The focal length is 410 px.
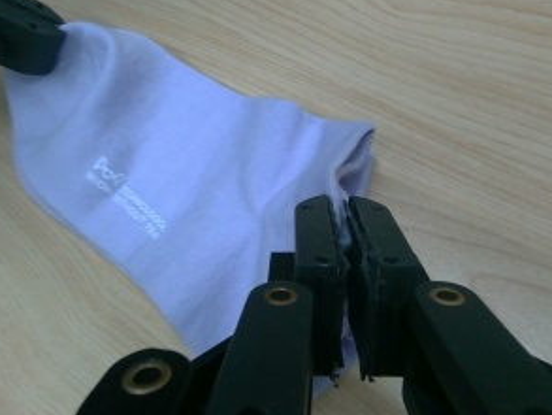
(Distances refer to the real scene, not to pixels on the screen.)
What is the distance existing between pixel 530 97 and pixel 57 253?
193 mm

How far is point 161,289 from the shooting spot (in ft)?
0.454

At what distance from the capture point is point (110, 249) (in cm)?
15.8

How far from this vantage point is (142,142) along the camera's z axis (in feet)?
0.579

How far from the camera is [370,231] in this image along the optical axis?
87mm

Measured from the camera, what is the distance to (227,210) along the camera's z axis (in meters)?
0.147

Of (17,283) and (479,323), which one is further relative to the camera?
(17,283)

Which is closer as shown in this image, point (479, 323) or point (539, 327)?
point (479, 323)

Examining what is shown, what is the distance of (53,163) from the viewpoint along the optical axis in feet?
0.586

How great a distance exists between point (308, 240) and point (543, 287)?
0.290 feet

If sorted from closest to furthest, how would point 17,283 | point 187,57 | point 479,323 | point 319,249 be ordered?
point 479,323 < point 319,249 < point 17,283 < point 187,57

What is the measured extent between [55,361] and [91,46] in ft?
0.425

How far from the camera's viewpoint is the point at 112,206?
0.548 feet

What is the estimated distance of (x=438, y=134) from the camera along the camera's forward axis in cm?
15.2

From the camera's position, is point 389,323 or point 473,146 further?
point 473,146

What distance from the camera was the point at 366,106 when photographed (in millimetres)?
163

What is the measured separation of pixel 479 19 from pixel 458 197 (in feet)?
0.279

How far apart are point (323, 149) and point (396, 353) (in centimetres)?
8.5

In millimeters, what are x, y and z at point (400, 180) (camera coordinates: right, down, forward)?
(46, -10, 148)

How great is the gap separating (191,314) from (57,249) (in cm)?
7.4

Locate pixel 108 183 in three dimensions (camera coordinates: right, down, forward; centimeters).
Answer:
(-6.7, -1.0, 17.0)

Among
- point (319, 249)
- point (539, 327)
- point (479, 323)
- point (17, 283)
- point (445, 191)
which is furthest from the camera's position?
point (17, 283)

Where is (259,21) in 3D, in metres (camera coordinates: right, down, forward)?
(-0.008, -0.088, 0.194)
